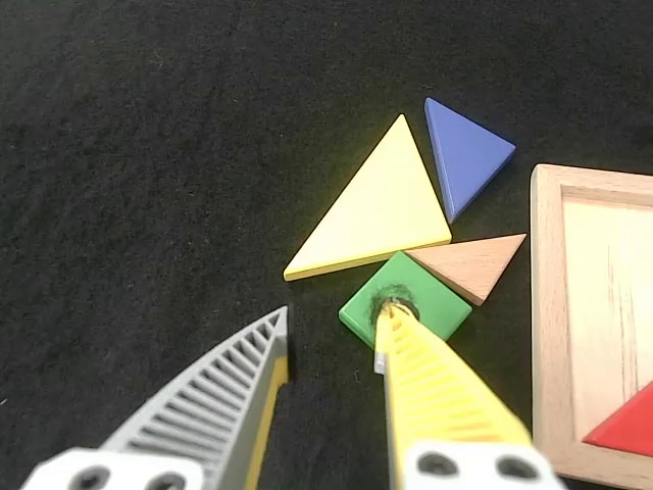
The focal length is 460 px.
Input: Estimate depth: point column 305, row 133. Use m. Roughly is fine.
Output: It's roughly 0.22 m from the lens.
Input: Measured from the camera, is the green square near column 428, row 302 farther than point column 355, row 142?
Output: nope
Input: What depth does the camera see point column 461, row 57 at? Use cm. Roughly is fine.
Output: Around 24 cm.
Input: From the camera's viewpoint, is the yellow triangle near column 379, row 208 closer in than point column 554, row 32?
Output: yep
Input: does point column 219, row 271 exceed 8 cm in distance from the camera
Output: yep
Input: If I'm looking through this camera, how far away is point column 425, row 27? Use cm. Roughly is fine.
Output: About 25 cm from the camera.
